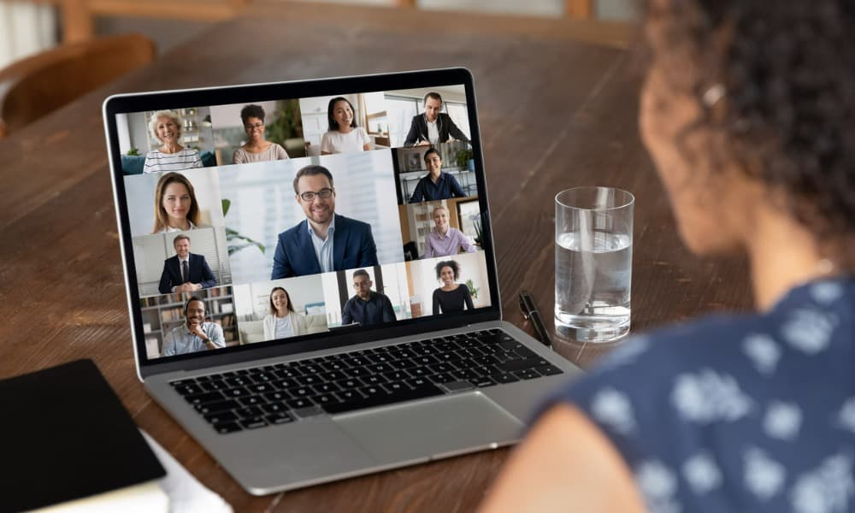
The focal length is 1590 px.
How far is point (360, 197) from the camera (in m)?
1.197
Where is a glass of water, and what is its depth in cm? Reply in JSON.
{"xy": [592, 262], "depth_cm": 122.2}
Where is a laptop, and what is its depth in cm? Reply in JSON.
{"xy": [319, 274], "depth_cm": 118.6}
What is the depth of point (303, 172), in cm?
119.0
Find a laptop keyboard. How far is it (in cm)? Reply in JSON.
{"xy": [361, 380], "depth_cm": 113.9}
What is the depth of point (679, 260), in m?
1.373
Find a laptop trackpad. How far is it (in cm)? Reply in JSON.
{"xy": [432, 427], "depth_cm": 108.7}
